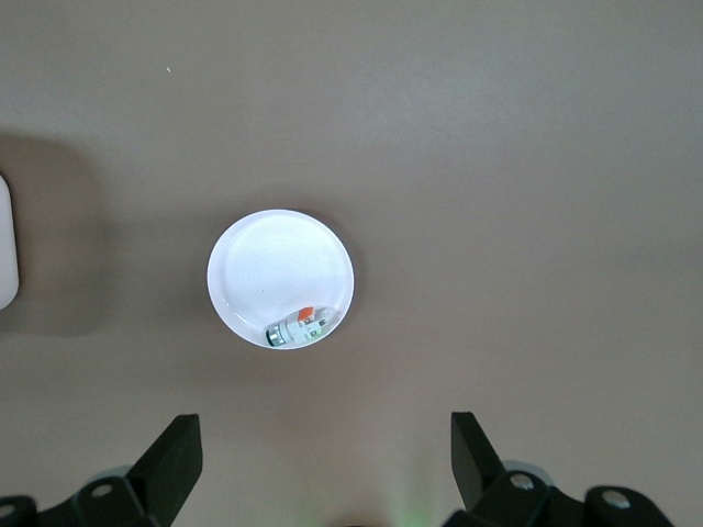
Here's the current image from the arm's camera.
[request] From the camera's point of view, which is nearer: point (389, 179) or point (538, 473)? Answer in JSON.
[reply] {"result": "point (389, 179)"}
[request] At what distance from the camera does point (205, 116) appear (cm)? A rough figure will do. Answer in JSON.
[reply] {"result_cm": 50}
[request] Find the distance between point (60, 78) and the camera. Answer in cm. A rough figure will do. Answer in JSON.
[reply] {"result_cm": 49}
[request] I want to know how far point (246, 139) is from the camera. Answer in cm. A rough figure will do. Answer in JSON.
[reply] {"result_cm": 51}
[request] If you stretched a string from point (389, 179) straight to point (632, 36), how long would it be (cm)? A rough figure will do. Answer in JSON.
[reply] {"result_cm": 32}
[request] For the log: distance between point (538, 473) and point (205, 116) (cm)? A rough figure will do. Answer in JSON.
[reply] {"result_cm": 68}
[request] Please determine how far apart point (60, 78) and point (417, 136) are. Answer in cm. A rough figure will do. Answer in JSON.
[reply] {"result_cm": 42}
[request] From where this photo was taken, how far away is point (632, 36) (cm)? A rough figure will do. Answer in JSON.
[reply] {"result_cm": 48}
